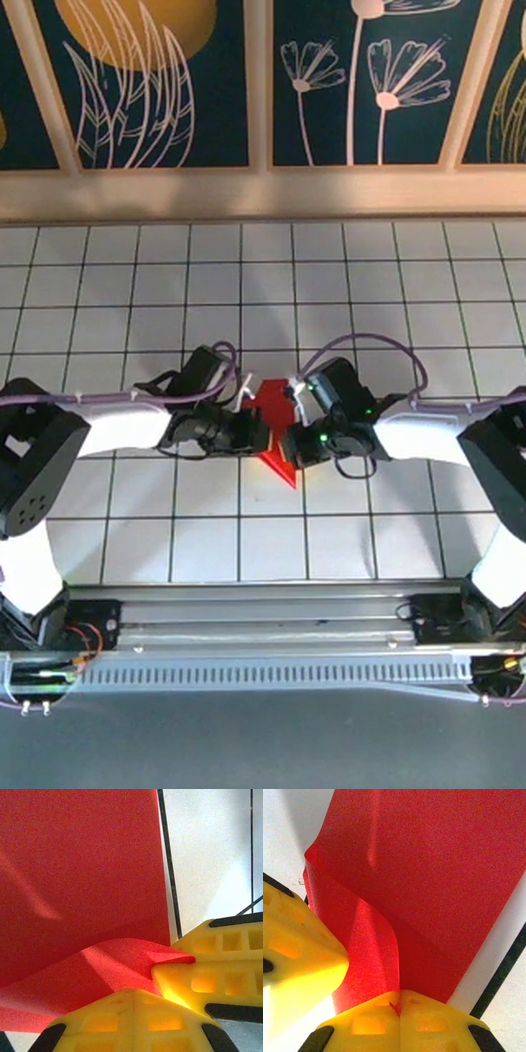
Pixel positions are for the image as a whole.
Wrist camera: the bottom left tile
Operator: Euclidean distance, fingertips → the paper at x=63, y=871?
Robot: ~6.0 centimeters.
